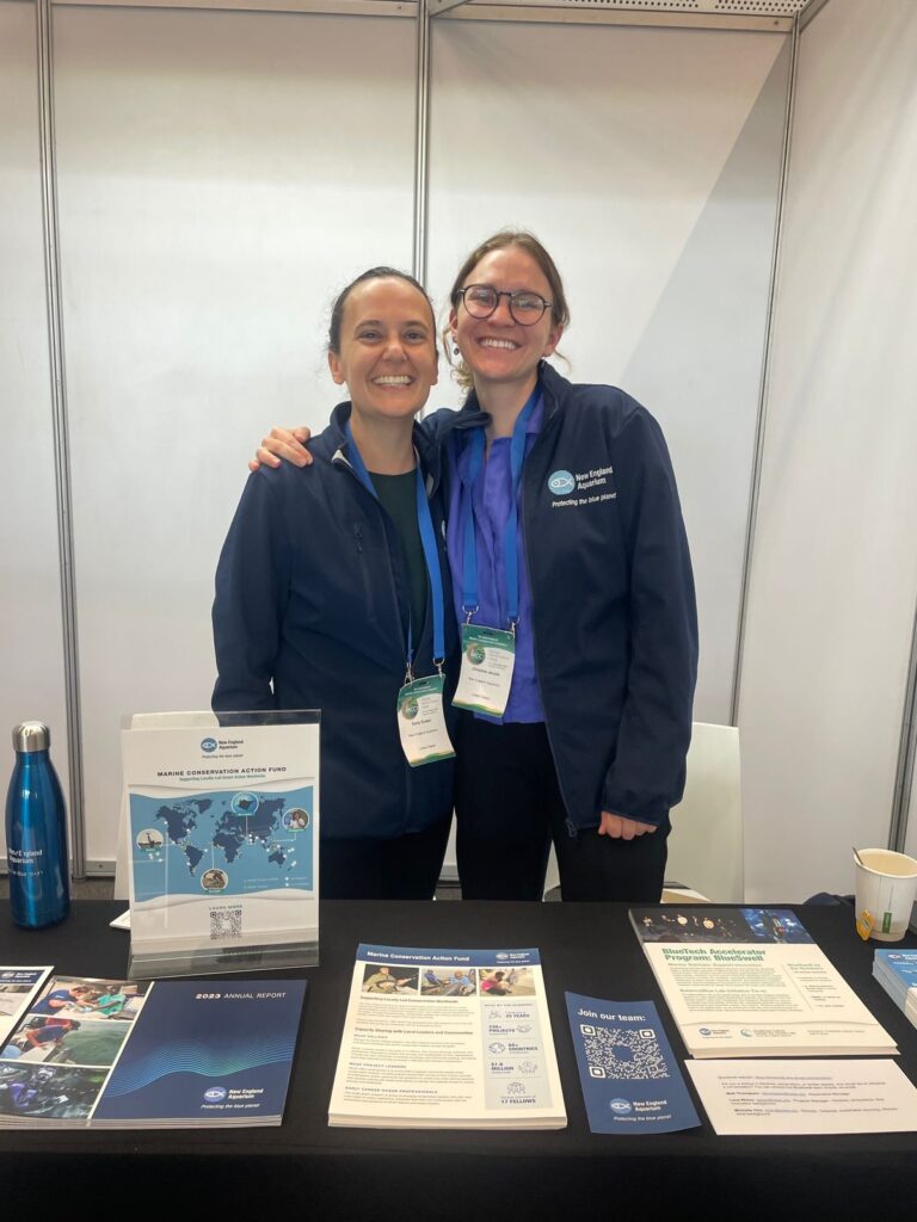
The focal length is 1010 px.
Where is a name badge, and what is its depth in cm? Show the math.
Position in the image: (423, 721)
Opposite edges: (420, 679), (425, 763)
Apparent size = √((425 - 420)² + (763 - 679)²) = 84 px
Real size ≈ 12.1 cm
Distance = focal length × real size / apparent size = 1010 × 12.1 / 84 = 145.5 cm
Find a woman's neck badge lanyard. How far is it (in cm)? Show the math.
Position in the image: (426, 689)
Opposite edges: (349, 421), (431, 761)
Apparent size = √((431 - 349)² + (761 - 421)²) = 350 px
Real size ≈ 51.1 cm
Distance = focal length × real size / apparent size = 1010 × 51.1 / 350 = 147.5 cm
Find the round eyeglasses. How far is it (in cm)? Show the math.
Position in the image: (492, 300)
Opposite edges: (455, 296), (551, 308)
Apparent size = √((551 - 455)² + (308 - 296)²) = 97 px
Real size ≈ 14.3 cm
Distance = focal length × real size / apparent size = 1010 × 14.3 / 97 = 148.9 cm
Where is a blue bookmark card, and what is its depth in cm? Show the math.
Position in the image: (627, 1068)
Opposite edges: (577, 994), (664, 1131)
Apparent size = √((664 - 577)² + (1131 - 994)²) = 162 px
Real size ≈ 16.1 cm
Distance = focal length × real size / apparent size = 1010 × 16.1 / 162 = 100.4 cm
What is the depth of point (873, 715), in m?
2.010
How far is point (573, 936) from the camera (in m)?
1.196
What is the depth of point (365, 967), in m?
1.130
